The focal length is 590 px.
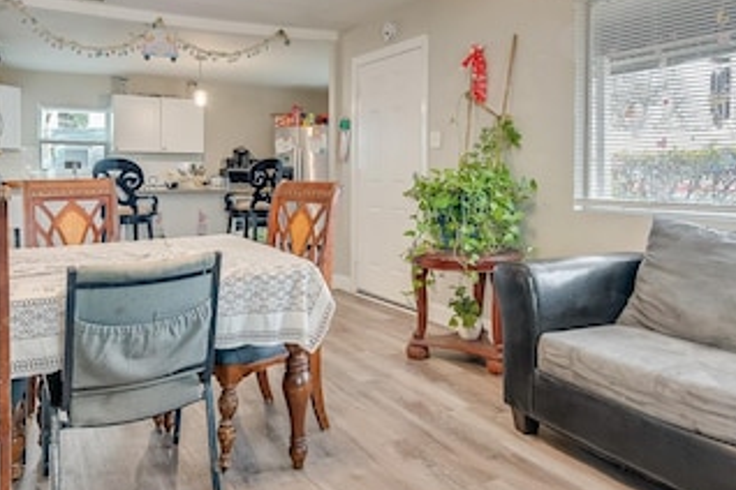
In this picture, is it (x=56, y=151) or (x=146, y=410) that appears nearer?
(x=146, y=410)

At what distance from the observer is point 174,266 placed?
1734 millimetres

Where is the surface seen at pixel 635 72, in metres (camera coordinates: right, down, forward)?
(1.37, -0.91, 3.07)

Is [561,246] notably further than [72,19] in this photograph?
No

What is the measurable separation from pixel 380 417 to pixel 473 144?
2007 mm

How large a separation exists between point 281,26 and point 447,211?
8.90 ft

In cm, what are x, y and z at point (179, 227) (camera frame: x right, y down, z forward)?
(-218, -24, 670)

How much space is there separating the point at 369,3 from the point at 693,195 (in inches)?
109

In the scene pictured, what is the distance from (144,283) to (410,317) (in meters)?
3.06

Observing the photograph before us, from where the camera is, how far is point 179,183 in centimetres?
751

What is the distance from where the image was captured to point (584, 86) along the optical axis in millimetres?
3265

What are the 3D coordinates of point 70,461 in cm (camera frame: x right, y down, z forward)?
(-116, 81, 235)

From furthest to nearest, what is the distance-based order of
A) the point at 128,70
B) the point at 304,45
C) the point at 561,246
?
the point at 128,70 > the point at 304,45 > the point at 561,246

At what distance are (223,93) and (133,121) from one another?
1.52 m

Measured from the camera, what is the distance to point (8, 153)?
703cm

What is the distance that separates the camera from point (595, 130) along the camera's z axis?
10.7ft

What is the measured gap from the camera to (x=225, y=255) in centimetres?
243

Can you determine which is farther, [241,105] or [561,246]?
[241,105]

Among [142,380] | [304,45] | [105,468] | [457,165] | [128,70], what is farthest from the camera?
[128,70]

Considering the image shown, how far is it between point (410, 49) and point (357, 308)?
82.4 inches

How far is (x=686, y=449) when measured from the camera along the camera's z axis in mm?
2051

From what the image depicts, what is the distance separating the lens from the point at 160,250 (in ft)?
8.32

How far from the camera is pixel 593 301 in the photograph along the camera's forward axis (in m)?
2.69
